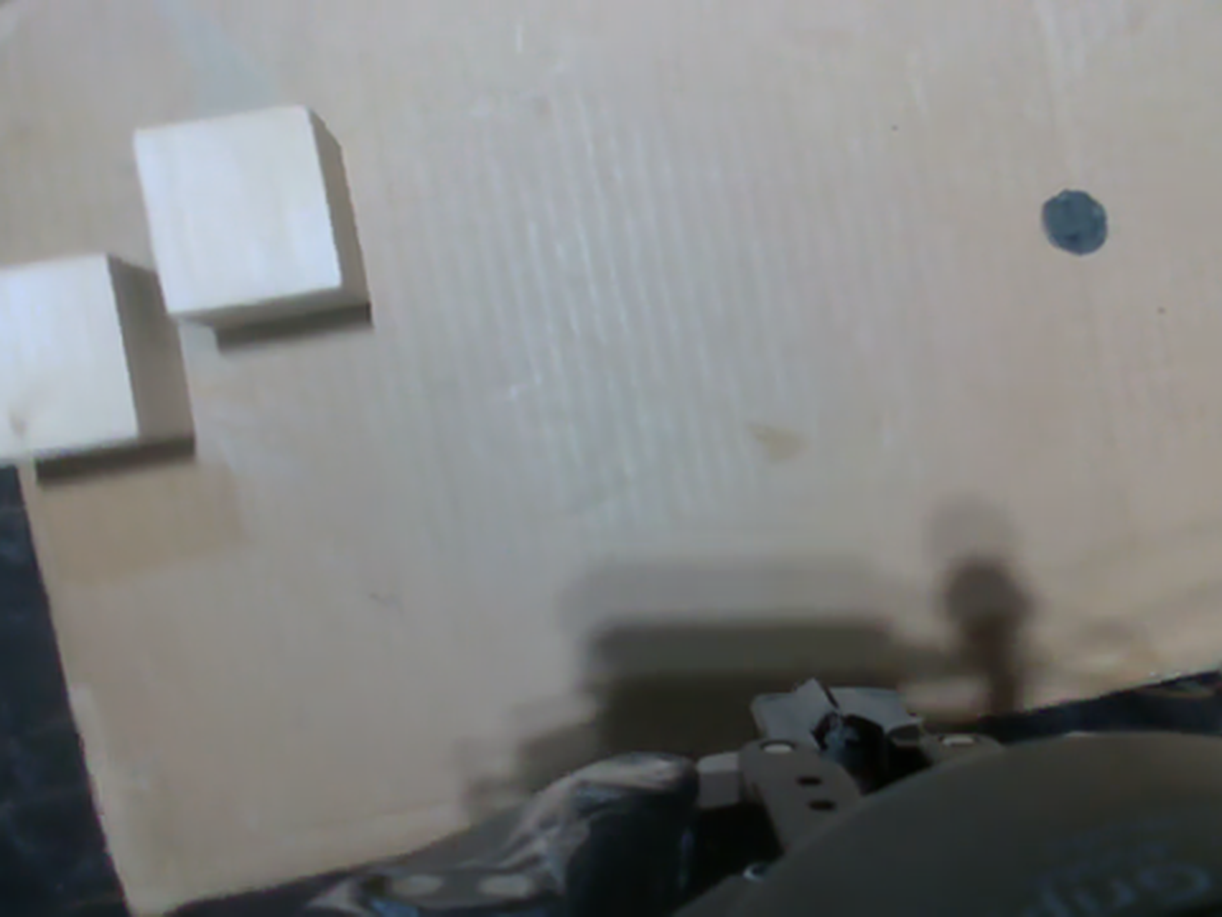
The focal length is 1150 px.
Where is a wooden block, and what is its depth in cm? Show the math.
Position in the image: (250, 225)
Opposite edges: (234, 114), (266, 316)
Size in pixels = √((266 - 234)² + (316 - 114)²) = 205 px
Real size ≈ 5.5 cm
Distance from the camera = focal length · real size / size in pixels = 1150 · 5.5 / 205 = 30.9 cm
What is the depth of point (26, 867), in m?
0.376
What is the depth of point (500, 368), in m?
0.373
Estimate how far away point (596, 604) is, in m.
0.376
